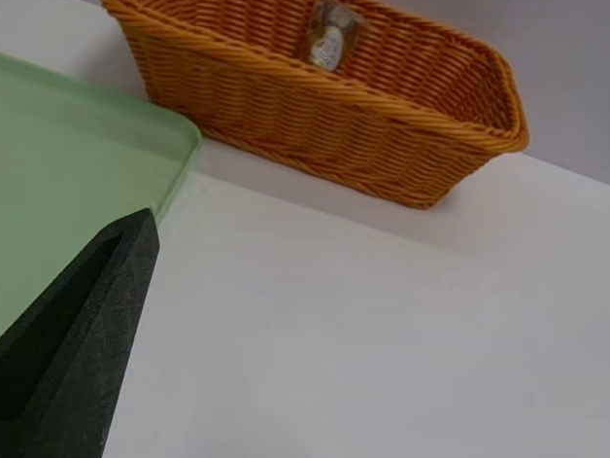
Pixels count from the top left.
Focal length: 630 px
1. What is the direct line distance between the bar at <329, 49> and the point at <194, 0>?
Roughly 128 millimeters.
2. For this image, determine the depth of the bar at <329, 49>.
Roughly 497 millimeters.
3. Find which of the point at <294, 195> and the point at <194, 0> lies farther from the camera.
The point at <194, 0>.
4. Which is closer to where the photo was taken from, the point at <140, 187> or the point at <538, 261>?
The point at <140, 187>.
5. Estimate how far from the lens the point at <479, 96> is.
Roughly 522 millimeters.
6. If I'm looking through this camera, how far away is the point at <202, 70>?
Roughly 416 millimeters.
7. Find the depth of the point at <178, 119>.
Roughly 452 millimeters.
